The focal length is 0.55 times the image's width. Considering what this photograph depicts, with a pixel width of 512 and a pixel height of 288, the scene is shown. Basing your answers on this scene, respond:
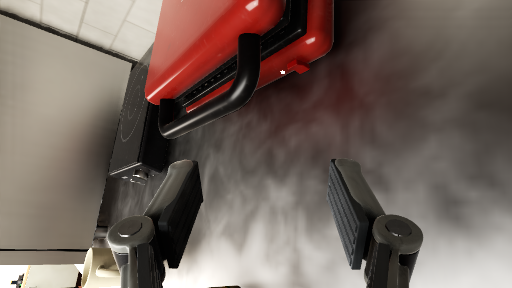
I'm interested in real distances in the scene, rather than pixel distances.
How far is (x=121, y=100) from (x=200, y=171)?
65.2 cm

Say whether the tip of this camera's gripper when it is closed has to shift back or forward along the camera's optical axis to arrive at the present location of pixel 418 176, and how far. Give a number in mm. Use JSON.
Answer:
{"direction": "forward", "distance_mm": 76}

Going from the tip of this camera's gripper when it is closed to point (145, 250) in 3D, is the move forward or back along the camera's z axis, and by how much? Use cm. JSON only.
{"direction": "back", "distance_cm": 4.4}

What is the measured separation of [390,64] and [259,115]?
18.4 centimetres

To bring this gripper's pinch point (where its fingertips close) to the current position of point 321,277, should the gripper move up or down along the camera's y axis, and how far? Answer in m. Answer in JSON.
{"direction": "down", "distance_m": 0.097}

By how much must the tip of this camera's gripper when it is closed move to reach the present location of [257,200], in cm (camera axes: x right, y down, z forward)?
(-0.2, 4.7, 21.9)

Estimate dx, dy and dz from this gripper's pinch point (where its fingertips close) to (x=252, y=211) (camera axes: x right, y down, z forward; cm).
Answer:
(-0.8, 6.1, 22.2)

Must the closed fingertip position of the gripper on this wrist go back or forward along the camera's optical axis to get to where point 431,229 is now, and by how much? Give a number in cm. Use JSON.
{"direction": "forward", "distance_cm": 6.2}

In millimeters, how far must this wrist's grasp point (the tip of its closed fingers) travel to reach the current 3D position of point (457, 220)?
140

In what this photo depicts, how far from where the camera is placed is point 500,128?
0.179 metres

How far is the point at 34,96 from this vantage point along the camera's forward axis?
845 mm

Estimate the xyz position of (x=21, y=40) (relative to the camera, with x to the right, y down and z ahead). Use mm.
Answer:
(-694, -306, 848)

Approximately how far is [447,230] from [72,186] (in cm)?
96.2

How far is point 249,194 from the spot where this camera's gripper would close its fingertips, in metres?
0.239

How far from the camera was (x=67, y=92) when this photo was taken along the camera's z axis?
0.898 metres

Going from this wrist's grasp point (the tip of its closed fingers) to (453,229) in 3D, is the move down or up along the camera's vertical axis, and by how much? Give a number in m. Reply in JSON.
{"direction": "down", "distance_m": 0.033}

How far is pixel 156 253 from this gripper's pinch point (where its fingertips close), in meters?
0.053

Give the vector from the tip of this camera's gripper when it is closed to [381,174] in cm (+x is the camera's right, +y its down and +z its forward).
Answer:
(9.9, 0.2, 9.9)

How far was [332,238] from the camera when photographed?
10.11 inches

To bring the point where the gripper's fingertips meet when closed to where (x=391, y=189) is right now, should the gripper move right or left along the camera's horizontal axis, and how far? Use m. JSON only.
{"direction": "right", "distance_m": 0.103}
